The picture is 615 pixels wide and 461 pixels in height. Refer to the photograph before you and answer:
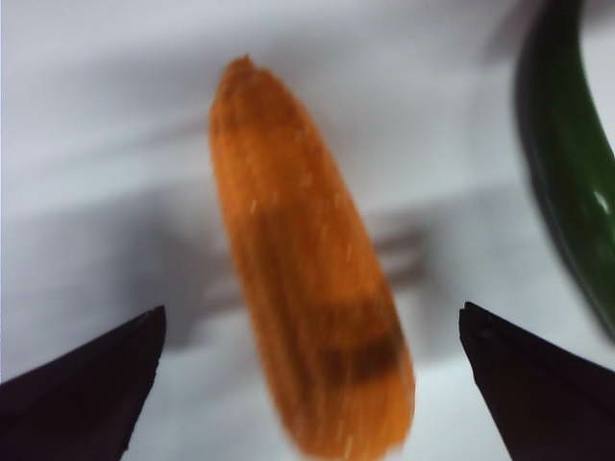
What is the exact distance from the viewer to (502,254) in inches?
7.28

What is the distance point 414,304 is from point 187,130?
11.9 centimetres

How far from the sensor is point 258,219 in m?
0.13

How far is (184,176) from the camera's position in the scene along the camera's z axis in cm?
17.9

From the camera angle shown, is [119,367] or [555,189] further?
[555,189]

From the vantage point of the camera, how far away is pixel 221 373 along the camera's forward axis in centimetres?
17.8

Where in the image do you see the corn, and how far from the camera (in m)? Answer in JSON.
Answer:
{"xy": [308, 288], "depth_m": 0.128}

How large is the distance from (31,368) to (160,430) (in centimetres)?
11.0

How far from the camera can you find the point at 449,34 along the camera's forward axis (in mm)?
186

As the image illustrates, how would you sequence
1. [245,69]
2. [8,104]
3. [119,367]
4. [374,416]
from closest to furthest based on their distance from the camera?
[119,367]
[374,416]
[245,69]
[8,104]

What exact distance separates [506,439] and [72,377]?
83 mm

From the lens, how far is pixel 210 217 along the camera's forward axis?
0.18m

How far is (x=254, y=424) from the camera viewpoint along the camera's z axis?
0.18m

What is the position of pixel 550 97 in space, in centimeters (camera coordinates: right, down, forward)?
(8.8, -5.0, 16.3)

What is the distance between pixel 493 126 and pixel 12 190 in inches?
7.86

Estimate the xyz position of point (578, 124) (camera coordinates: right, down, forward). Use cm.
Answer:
(9.6, -3.9, 16.0)

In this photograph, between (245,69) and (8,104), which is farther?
(8,104)

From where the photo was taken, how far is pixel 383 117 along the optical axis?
0.18 meters
